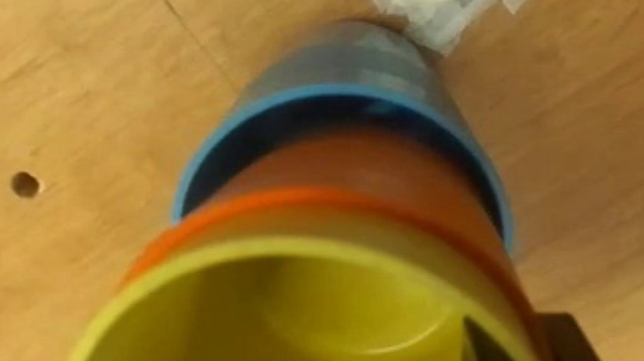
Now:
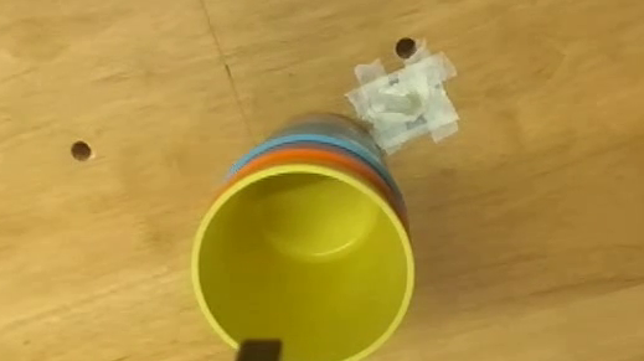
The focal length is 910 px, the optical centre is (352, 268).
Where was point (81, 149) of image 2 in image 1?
[24, 182]
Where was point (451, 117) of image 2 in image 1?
out of view
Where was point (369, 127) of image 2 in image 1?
[402, 23]
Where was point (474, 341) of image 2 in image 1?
out of view
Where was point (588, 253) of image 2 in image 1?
out of view
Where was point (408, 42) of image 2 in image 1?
out of view
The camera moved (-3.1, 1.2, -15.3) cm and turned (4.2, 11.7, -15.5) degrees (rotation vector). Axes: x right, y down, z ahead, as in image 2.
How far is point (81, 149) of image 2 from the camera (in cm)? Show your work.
Same point in image 1: (24, 182)
Lens distortion: small
Without the rotation = (24, 182) rotated by (-4.2, -11.7, 15.5) degrees = (-169, 125)
Shift in x = -169 - 81 = -250 px
Pixels from centre = -169 - 352 = -521 px
Depth = (focal length · move right - pixels from centre · move ahead) / shift = (910 · (-3.1) - (-521) · (-15.3)) / (-250) = (-2821 - 7971.3) / (-250) = -10792.3 / (-250) = 43.2 cm
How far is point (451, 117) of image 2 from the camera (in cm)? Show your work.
Same point in image 1: out of view, so can't triangulate
Depth ≈ 41.9 cm
